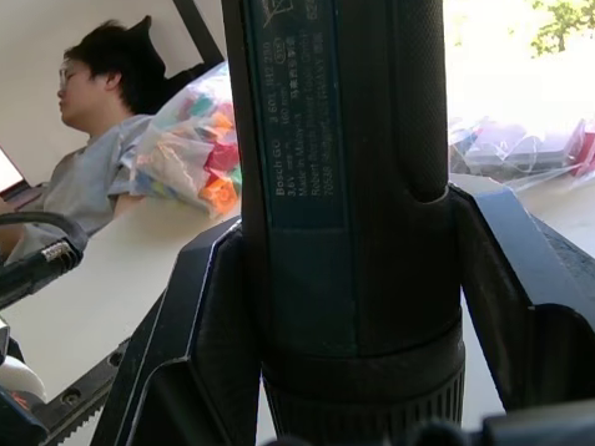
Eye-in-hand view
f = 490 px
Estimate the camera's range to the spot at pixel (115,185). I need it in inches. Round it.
around 35 in
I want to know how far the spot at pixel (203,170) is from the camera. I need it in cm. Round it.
around 54 cm
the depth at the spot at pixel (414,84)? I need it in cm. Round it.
around 7 cm
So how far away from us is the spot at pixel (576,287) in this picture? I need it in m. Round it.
around 0.06 m
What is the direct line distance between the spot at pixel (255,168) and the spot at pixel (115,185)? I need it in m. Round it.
around 0.89 m
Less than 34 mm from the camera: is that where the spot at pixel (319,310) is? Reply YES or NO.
NO
